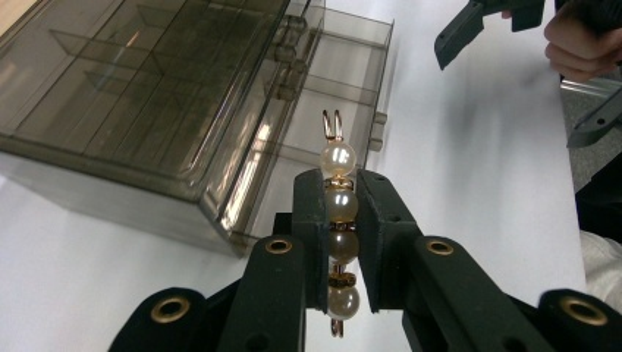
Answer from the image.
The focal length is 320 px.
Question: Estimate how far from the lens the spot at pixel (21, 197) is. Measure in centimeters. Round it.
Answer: Approximately 23 centimeters.

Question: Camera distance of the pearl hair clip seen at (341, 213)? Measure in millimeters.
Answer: Approximately 90 millimeters.

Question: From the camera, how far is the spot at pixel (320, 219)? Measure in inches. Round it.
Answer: Approximately 3 inches.

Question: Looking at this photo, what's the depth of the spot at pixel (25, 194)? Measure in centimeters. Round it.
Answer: Approximately 23 centimeters.

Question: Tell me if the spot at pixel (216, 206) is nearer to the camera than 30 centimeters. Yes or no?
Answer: Yes.

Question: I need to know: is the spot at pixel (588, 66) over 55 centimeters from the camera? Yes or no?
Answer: No.

